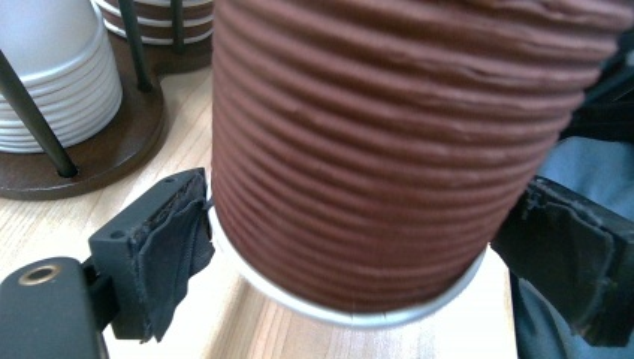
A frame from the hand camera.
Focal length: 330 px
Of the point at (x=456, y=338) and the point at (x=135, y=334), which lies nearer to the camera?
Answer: The point at (x=135, y=334).
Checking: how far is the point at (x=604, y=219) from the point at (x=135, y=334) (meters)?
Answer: 0.102 meters.
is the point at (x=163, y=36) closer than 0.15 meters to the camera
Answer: No.
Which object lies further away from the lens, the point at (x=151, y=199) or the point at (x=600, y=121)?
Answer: The point at (x=600, y=121).
